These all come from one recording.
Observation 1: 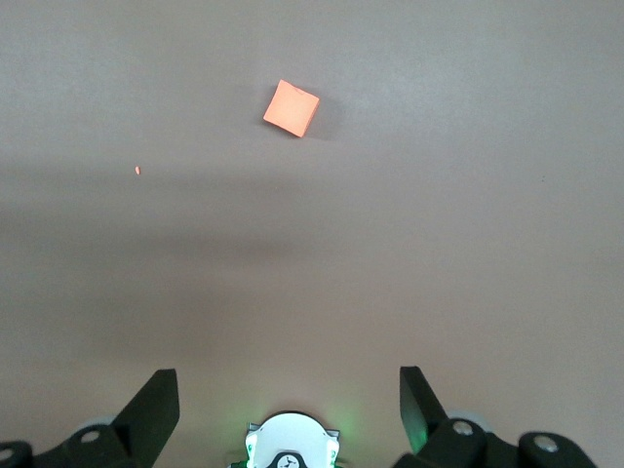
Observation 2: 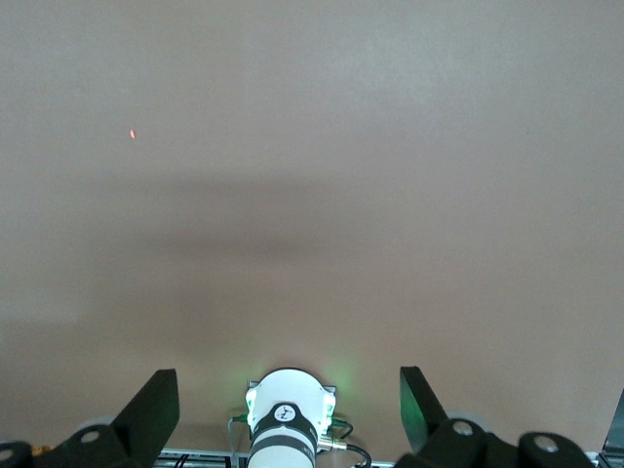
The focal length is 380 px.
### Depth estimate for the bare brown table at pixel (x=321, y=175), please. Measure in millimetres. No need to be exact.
656mm

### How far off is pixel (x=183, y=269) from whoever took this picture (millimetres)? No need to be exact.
726mm

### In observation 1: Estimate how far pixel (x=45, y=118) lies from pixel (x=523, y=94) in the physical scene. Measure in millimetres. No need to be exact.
758mm

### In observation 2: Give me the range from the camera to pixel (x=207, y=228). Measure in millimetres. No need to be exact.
697mm

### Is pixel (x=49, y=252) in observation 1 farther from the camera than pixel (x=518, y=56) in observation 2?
yes

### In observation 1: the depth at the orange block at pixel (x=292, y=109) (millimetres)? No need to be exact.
544mm

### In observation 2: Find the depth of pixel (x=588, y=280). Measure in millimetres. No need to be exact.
689mm

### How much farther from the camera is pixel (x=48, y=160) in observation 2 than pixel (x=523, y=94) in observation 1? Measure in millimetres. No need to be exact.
101mm

